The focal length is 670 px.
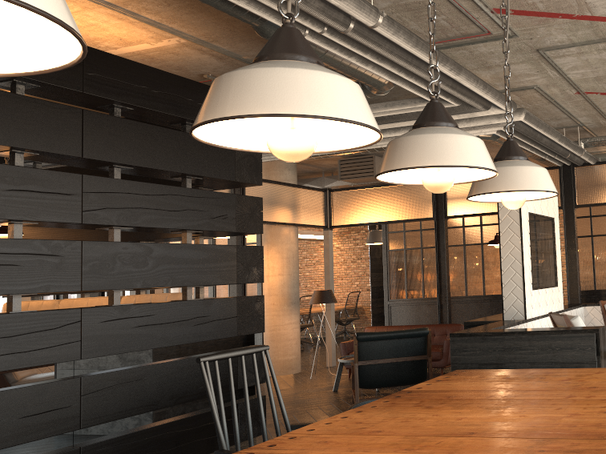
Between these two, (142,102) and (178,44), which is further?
(178,44)

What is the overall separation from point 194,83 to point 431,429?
12.3ft

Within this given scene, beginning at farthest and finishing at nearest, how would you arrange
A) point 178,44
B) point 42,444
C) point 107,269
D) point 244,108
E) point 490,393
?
point 178,44, point 107,269, point 42,444, point 490,393, point 244,108

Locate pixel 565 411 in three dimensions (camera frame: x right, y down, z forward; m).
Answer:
(0.83, 0.62, 2.07)

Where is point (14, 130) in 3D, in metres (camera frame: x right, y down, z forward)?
(-1.43, -0.51, 4.25)

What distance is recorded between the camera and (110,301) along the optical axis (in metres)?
4.81

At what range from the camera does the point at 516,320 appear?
5858mm

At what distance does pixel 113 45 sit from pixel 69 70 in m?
1.24

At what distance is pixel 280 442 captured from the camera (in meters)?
2.18

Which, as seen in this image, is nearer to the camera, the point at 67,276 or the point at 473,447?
the point at 473,447

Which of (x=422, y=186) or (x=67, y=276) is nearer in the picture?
(x=67, y=276)

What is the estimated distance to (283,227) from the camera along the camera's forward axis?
34.1 feet

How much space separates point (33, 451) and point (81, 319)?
717mm

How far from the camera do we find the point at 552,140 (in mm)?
7281

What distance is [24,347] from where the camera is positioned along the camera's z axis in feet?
13.8

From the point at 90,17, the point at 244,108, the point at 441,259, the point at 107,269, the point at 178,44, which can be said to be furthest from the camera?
the point at 441,259

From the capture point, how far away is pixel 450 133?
1838 mm

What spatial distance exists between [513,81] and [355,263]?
410 inches

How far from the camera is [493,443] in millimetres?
1801

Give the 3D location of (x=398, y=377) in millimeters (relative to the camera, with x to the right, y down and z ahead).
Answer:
(882, 1448, 6513)

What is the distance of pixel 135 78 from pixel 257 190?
4.91 metres

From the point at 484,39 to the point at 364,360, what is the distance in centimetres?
320

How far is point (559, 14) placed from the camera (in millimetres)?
4445
